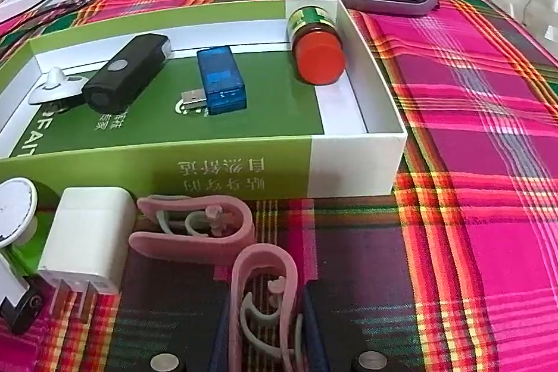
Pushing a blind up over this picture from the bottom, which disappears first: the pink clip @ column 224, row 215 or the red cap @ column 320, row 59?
the pink clip
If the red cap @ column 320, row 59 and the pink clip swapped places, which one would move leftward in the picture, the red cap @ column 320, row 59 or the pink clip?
the red cap
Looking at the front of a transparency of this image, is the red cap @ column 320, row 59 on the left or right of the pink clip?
right
